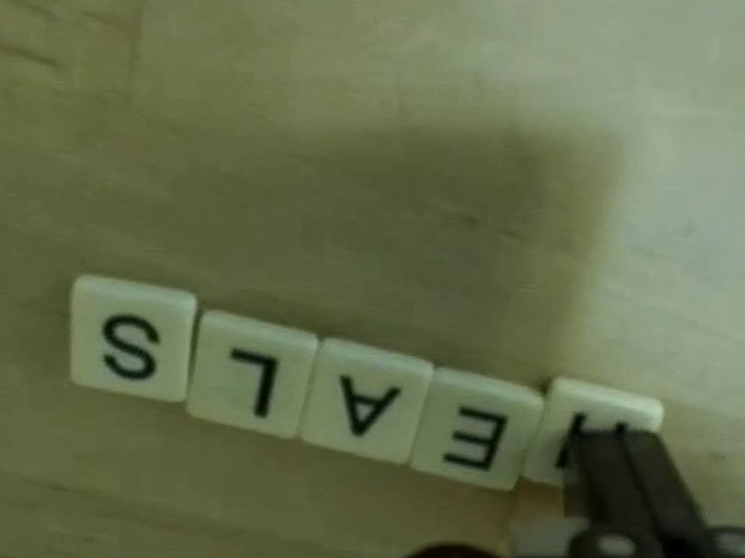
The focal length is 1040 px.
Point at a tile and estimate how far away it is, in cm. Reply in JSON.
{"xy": [479, 418], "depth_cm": 17.1}
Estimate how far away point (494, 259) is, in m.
0.158
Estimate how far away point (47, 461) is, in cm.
18.0
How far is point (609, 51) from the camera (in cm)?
14.2
